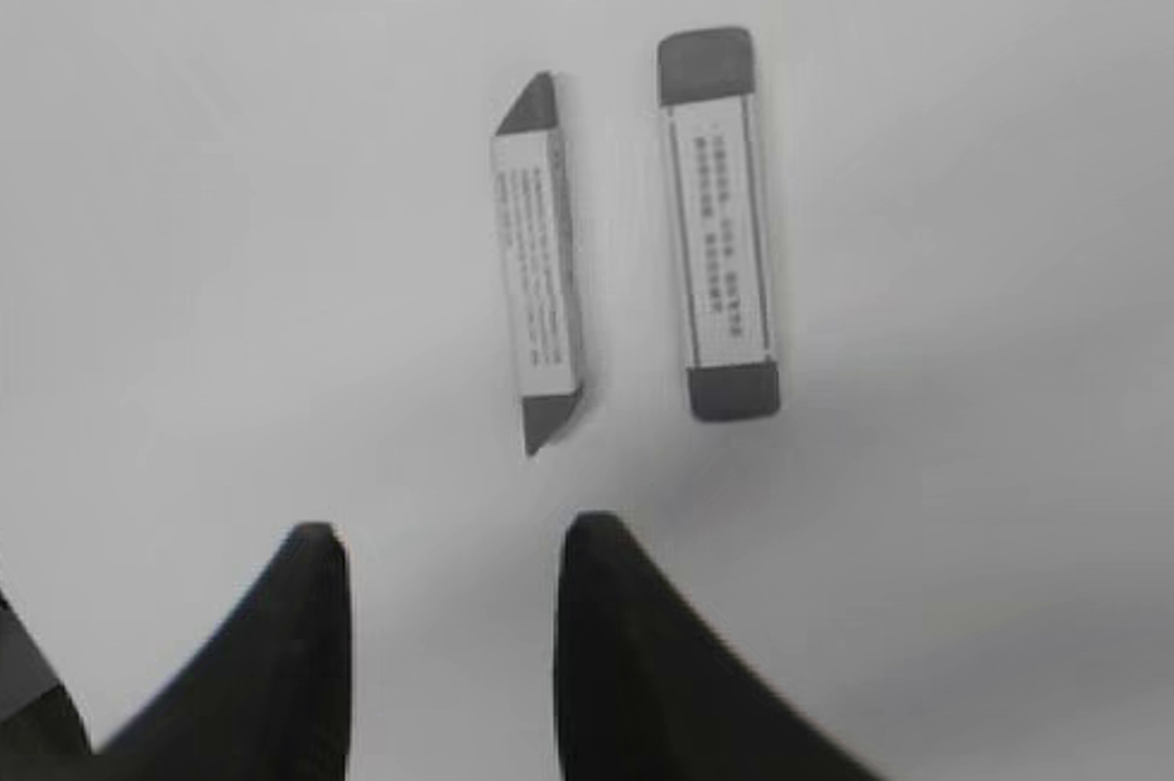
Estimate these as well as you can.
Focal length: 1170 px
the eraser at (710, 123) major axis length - 2.6 inches
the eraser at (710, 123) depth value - 7.6 inches
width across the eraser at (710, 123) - 0.6 inches
